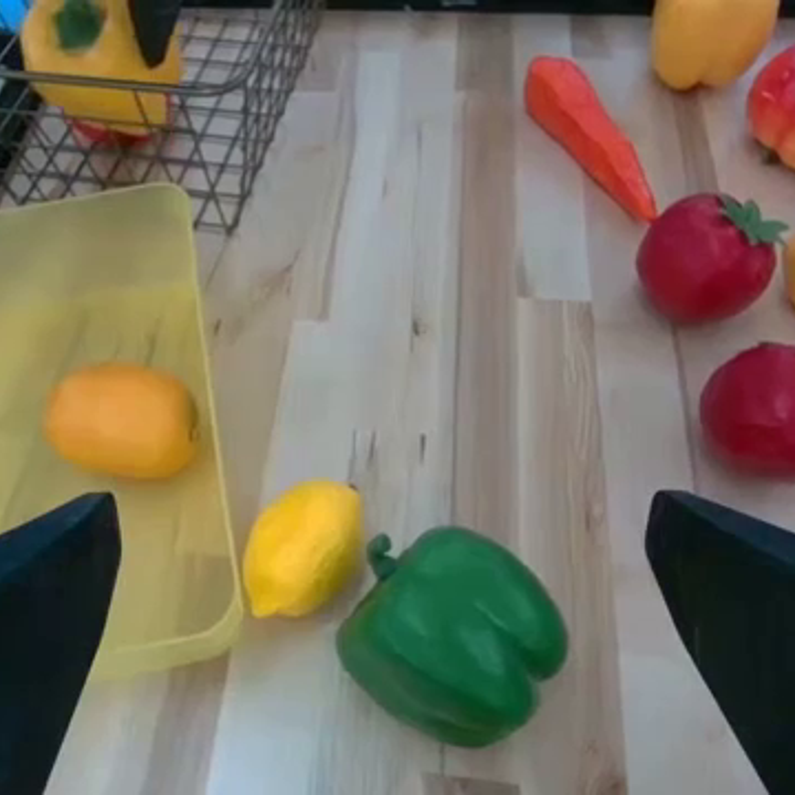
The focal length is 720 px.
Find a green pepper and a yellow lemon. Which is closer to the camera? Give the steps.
Green pepper: at (451, 639), depth ~ 26.2 cm
Yellow lemon: at (303, 542), depth ~ 31.2 cm
Compare the depths: 26.2 < 31.2
Answer: green pepper
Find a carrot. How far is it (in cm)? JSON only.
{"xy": [564, 102], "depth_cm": 47.3}
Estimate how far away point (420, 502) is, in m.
0.365
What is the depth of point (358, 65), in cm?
55.3
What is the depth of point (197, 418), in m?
0.366
